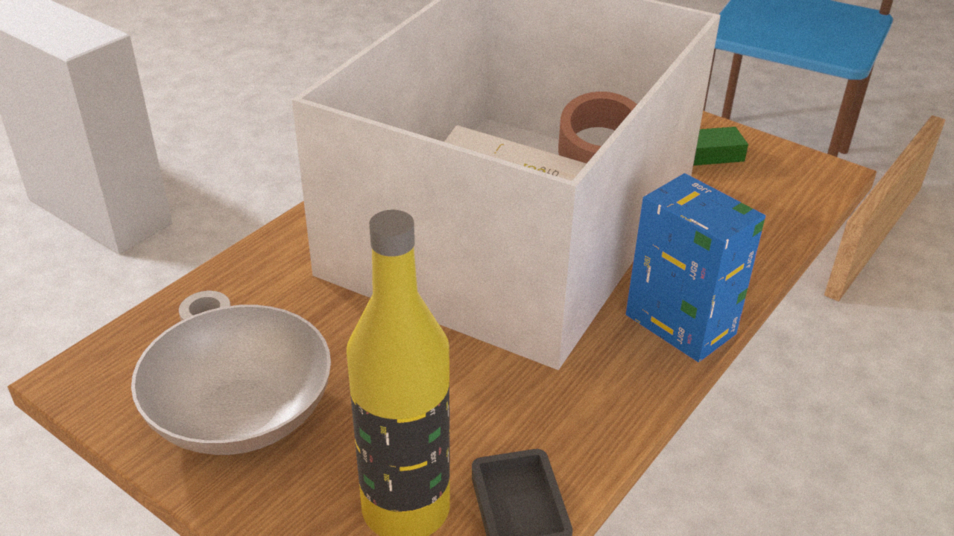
(1) What's the straight distance from the bowl located at (232, 379) over to the bottle located at (399, 392)? Report lengths in centimeters. Roughly is fine. Answer in JSON.
Solution: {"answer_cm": 31}
(2) Find the distance between the spot at (215, 16) and the camera. Report lengths in centimeters. Roughly is fine. Answer in JSON.
Solution: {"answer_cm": 374}
(3) Depth of the bowl located at (232, 379) from the viewer? Report lengths in centimeters. Roughly is fine. Answer in JSON.
Solution: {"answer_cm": 95}
(4) What's the camera's distance to the bottle located at (399, 392)? Report lengths in centimeters. Roughly is fine. Answer in JSON.
Solution: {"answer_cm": 70}
